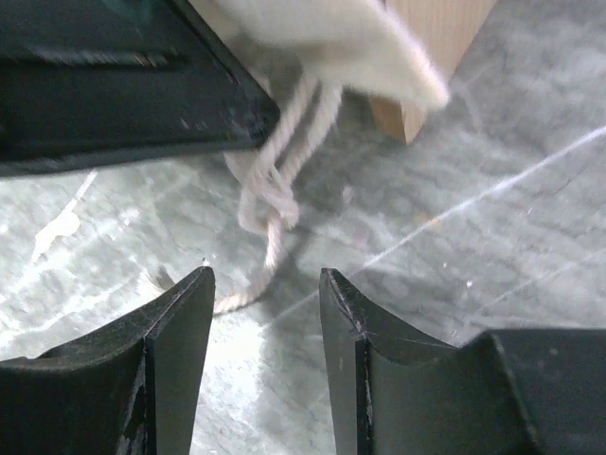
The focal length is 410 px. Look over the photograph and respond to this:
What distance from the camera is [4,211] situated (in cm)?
22.1

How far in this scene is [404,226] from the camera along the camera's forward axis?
0.158m

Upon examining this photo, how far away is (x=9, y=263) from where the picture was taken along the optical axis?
0.695ft

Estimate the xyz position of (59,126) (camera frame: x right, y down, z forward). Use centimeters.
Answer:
(-5.3, -2.2, 8.6)

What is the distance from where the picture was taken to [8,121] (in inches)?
3.13

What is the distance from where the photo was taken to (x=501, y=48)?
160 mm

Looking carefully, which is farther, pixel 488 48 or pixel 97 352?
pixel 488 48

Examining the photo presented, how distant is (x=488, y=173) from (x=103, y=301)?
175mm

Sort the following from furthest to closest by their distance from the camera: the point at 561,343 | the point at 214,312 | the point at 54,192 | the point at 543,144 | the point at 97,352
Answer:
1. the point at 54,192
2. the point at 214,312
3. the point at 543,144
4. the point at 97,352
5. the point at 561,343

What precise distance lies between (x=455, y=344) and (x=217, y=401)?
9.5 centimetres

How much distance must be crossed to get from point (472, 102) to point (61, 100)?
14.0cm

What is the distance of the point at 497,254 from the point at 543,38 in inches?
3.30

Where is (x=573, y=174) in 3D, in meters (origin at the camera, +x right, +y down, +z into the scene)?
(0.093, -0.018, 0.145)

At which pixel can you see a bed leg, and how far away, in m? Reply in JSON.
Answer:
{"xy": [447, 30], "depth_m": 0.135}

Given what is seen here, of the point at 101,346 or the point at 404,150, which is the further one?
the point at 404,150

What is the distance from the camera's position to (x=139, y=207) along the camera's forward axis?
19.4 cm

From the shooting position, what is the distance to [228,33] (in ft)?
0.642

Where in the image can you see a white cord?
(272, 190)

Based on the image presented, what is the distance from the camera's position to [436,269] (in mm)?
152
